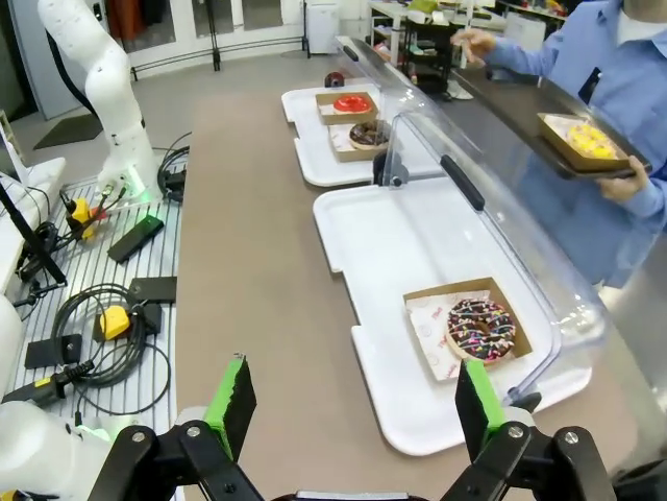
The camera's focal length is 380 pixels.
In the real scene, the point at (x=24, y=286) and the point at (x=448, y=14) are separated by 134.0 in, point to point.
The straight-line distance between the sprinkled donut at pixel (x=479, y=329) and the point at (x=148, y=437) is 17.5 in.
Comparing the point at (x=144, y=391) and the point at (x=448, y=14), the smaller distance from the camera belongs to the point at (x=144, y=391).
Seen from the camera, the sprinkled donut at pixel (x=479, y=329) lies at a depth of 18.0 in.
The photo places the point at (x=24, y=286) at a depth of 28.6 in.
